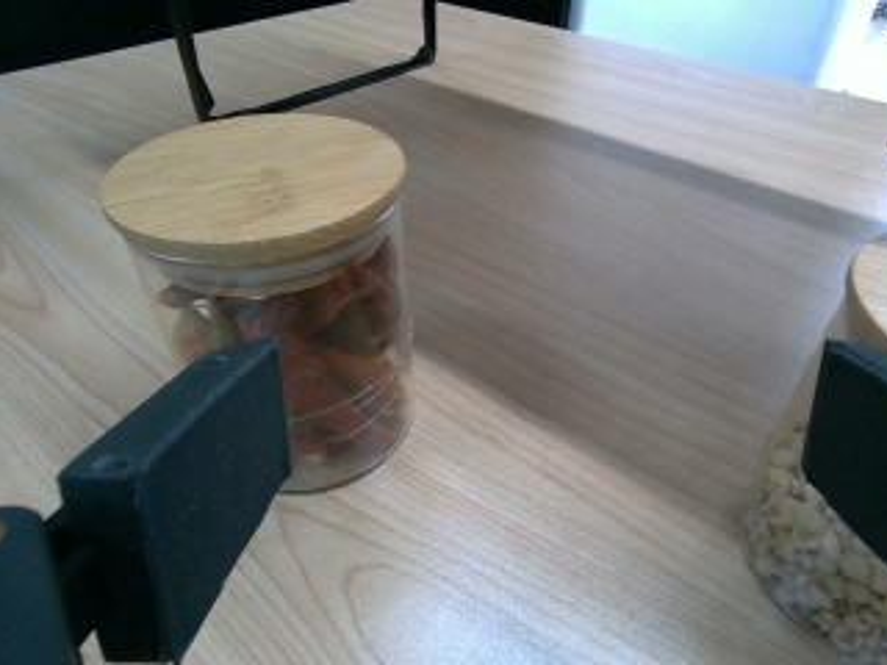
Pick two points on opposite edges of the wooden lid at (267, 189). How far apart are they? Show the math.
Real size ≈ 6.2 cm
Opposite edges: (104, 203), (399, 179)
Size in the image = √((399 − 104)² + (203 − 179)²) = 296 px
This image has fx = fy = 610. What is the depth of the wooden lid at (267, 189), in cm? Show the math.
Distance = focal length × real size / size in the image = 610 × 6.2 / 296 = 12.8 cm
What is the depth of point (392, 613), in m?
0.146
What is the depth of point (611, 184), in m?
0.326
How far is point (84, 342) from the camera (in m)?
0.216
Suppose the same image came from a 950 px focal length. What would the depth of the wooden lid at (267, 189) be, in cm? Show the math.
Distance = focal length × real size / size in the image = 950 × 6.2 / 296 = 19.9 cm
